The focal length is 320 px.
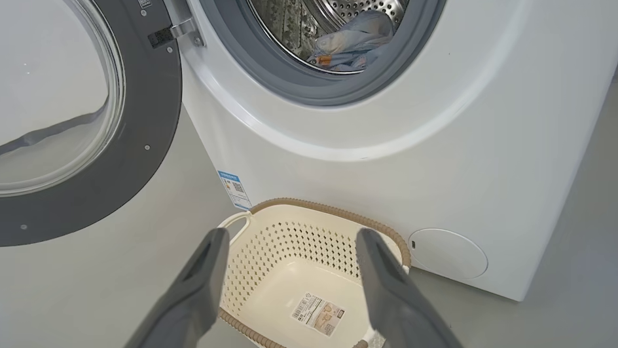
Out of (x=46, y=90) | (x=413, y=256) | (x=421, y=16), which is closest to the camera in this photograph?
(x=421, y=16)

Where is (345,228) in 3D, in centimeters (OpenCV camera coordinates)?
(5.6, 8.5, 49.7)

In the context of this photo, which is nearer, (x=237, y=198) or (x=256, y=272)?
(x=256, y=272)

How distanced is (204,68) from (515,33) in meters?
0.416

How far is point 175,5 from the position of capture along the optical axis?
437mm

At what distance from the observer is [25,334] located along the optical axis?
59.7cm

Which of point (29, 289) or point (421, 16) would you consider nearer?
point (421, 16)

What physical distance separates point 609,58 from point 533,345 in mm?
360

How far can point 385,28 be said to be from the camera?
0.556 meters

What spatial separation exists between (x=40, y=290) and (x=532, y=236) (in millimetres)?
970

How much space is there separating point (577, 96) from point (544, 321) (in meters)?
0.328

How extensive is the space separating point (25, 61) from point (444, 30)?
1.498 ft

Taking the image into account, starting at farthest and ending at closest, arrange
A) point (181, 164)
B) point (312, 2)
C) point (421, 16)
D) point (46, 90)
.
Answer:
point (181, 164)
point (312, 2)
point (46, 90)
point (421, 16)

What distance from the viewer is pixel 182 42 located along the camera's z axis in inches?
18.82

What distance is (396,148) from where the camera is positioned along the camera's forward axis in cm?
40.1

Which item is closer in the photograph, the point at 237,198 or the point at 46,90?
the point at 46,90

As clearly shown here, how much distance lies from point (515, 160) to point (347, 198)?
0.230m

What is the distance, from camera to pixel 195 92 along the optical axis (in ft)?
1.783

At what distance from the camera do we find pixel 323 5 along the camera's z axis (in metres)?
0.649

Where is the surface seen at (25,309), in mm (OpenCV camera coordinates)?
(-650, 311, 654)

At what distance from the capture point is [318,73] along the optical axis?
1.587 feet

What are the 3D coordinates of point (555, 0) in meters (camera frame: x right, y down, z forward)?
(0.175, -0.123, 0.240)

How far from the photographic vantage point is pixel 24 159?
0.377m
